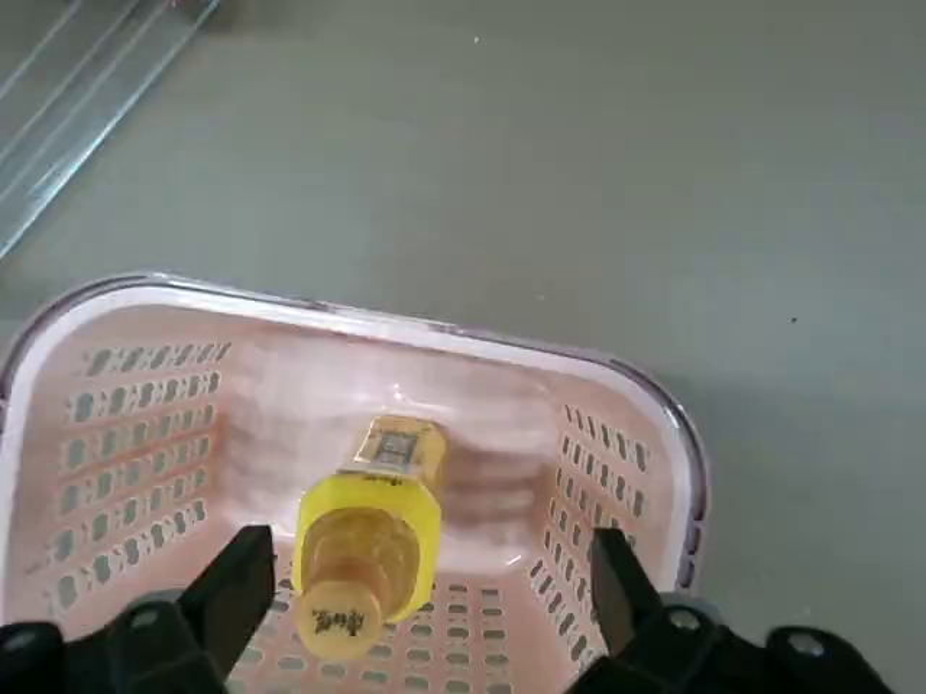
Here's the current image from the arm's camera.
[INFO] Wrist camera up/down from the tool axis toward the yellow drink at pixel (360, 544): Down.
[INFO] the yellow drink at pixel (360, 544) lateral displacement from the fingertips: Left 32 mm.
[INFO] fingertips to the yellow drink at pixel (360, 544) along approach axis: 50 mm.
